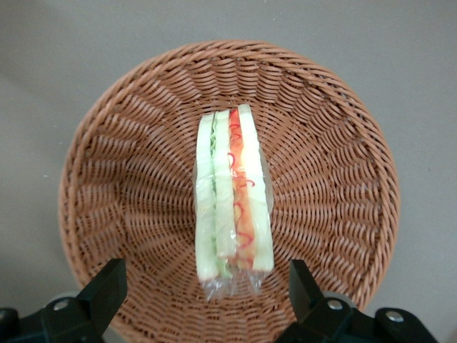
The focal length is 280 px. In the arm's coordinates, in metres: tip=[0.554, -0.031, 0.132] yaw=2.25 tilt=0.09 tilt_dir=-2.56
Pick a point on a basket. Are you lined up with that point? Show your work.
Basket: pixel (126, 200)
Spot straight below the gripper: (210, 259)
Error right in the picture ~ -0.092 m
Error up in the picture ~ 0.019 m
Picture right, in the arm's axes = (cos(yaw), sin(yaw)) = (cos(2.25), sin(2.25)) = (-0.628, 0.778)
Picture up, in the arm's axes = (-sin(yaw), cos(yaw)) = (-0.778, -0.628)
Move = error right * picture right + error up * picture up = -0.092 * (-0.628, 0.778) + 0.019 * (-0.778, -0.628) = (0.043, -0.084) m
New position = tip + move = (0.554, -0.031) + (0.043, -0.084) = (0.597, -0.115) m
Length of the move = sqrt(0.043**2 + (-0.084)**2) = 0.094 m
Lined up (within 0.02 m)? 0.094 >= 0.02, so no
